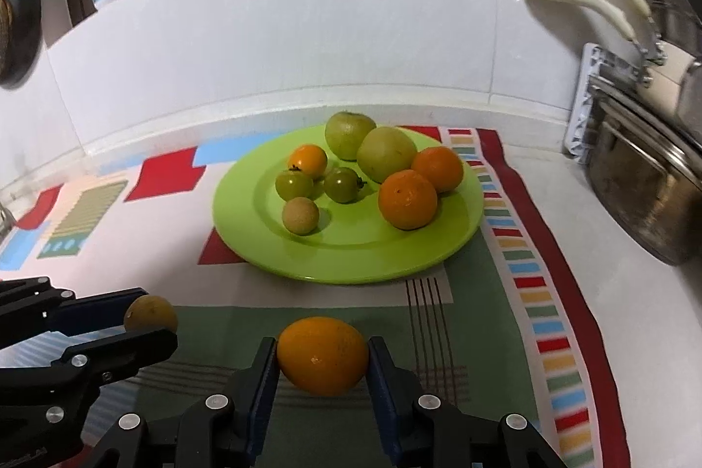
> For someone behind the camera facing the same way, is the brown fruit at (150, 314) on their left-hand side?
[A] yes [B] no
A
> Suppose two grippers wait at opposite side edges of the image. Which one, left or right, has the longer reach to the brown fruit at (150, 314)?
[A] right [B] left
A
